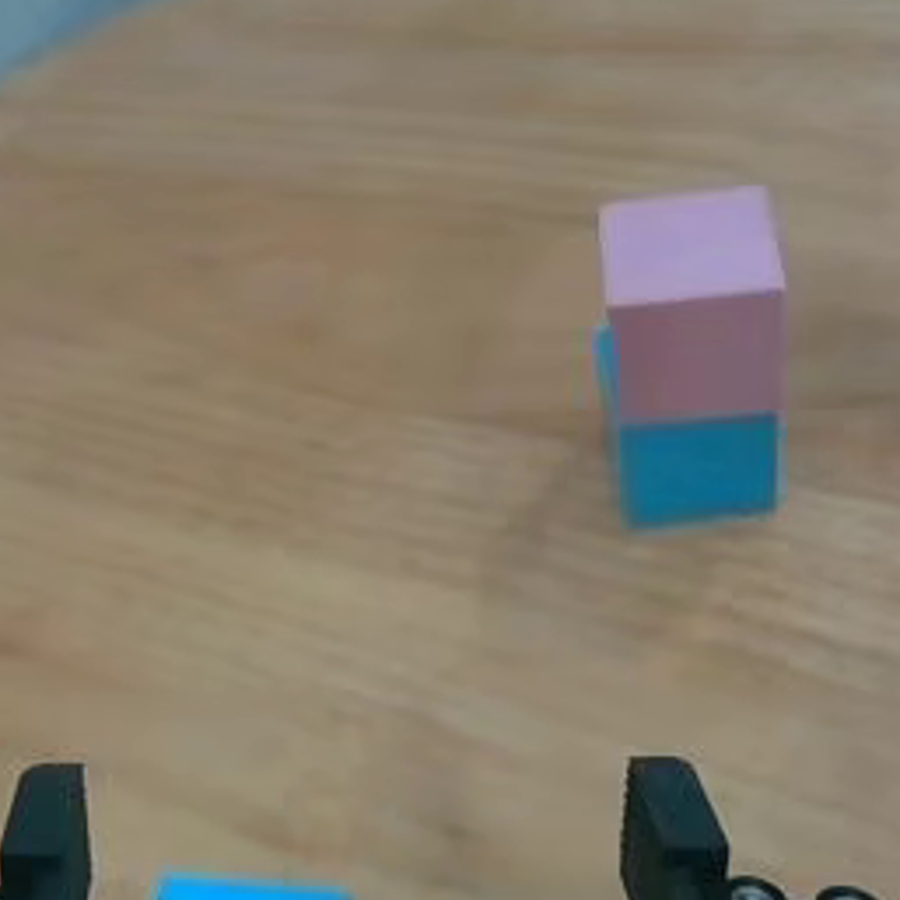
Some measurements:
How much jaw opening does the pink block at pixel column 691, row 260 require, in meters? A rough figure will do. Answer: Around 0.03 meters
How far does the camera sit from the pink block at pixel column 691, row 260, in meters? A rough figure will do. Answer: Around 0.24 meters
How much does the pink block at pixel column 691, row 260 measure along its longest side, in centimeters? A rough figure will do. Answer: Around 4 centimeters
